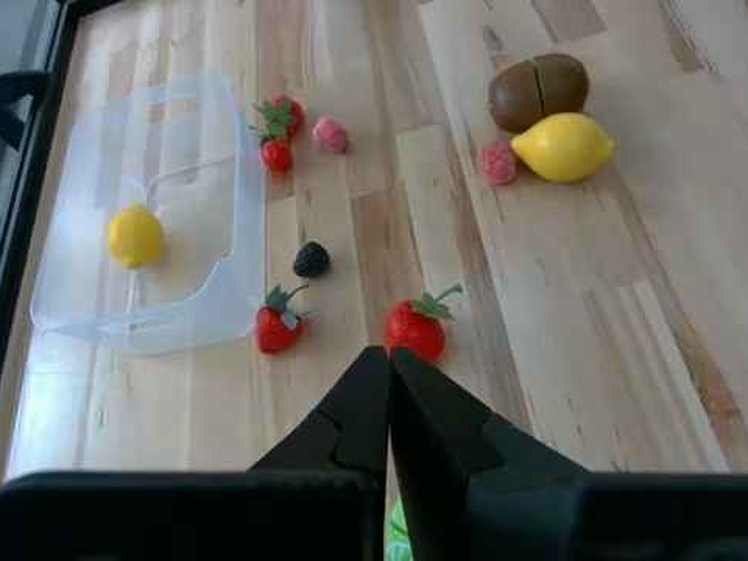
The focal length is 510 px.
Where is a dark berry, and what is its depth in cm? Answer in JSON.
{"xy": [312, 262], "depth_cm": 35.0}
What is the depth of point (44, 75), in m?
0.54
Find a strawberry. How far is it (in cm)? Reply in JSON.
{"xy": [413, 329], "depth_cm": 29.4}
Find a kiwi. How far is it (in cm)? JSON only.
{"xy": [538, 88], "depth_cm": 32.8}
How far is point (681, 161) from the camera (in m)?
0.32
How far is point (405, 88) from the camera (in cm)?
41.2
